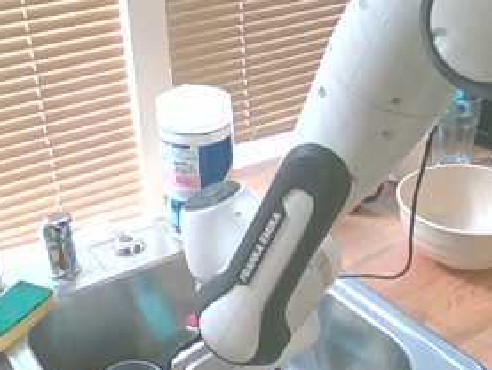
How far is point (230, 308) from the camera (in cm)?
65.2
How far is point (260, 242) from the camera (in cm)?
61.6
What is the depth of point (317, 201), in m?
0.577
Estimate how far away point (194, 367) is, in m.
0.796
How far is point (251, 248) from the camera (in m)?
0.623
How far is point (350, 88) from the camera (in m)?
0.563
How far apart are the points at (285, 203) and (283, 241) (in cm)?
3.5
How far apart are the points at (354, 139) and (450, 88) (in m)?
0.084
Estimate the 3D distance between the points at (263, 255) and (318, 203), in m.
0.077
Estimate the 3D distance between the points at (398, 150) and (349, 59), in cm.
8.8
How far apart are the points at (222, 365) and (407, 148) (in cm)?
37.9
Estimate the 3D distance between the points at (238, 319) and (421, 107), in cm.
25.5
